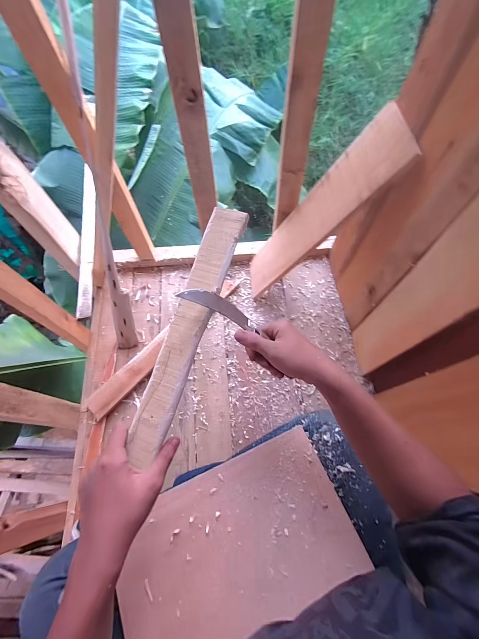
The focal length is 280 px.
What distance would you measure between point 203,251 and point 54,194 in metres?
1.428

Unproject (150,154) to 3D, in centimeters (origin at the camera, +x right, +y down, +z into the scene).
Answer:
(-42.4, -79.1, 130.8)

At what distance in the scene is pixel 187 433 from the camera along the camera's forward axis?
0.665 meters

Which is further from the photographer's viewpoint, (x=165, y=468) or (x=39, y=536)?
(x=39, y=536)

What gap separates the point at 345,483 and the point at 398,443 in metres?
0.180

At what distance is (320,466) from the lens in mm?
439

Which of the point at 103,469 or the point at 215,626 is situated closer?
the point at 103,469

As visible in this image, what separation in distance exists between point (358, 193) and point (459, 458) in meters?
0.445

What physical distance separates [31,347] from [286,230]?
1.082m

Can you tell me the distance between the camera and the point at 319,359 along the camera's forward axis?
336mm

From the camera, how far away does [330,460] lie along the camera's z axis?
1.494ft

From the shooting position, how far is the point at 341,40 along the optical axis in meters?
1.979

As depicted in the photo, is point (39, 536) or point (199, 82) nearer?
point (199, 82)

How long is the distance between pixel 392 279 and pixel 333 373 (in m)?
0.308

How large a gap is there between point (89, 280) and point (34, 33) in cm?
47.4

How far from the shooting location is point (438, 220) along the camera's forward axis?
393 mm

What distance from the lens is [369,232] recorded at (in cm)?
58.8

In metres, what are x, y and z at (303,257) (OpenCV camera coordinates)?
(0.146, -0.142, 0.623)

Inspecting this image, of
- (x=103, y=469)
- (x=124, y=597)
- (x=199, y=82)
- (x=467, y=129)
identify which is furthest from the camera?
(x=199, y=82)

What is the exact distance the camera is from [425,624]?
22.5cm

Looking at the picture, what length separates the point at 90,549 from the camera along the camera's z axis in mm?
272

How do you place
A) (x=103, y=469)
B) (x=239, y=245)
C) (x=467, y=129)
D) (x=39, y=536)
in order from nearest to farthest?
(x=103, y=469) → (x=467, y=129) → (x=39, y=536) → (x=239, y=245)

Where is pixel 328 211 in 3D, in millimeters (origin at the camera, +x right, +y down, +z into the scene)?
(186, -224, 566)
